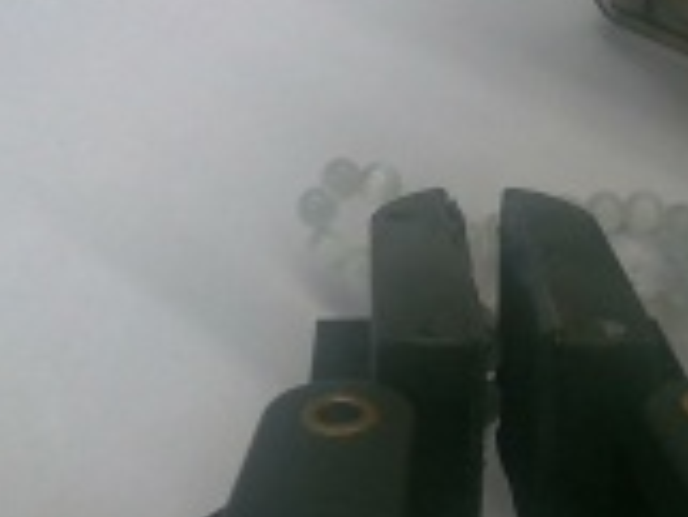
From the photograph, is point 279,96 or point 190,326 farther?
point 279,96

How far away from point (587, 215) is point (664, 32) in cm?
6.8

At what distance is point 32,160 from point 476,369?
0.103m

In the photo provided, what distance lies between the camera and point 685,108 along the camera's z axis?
0.488 feet

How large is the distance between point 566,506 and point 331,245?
6.8cm

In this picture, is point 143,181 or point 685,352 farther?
point 143,181

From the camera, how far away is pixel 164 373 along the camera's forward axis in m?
0.134

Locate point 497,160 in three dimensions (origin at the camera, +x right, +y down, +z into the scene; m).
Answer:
(0.025, -0.016, 0.147)

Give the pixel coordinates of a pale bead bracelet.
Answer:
(668, 245)

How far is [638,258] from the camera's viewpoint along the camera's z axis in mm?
121

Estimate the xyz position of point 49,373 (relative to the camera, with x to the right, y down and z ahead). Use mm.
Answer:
(-42, 17, 136)

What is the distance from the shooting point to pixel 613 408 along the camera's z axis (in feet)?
0.255

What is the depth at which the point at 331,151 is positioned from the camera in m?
0.153

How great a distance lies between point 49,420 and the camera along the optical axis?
0.432ft

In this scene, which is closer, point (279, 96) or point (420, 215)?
point (420, 215)

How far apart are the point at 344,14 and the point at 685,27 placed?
6.0 cm

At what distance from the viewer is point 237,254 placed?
144mm

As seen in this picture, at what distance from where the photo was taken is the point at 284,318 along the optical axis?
0.448 feet
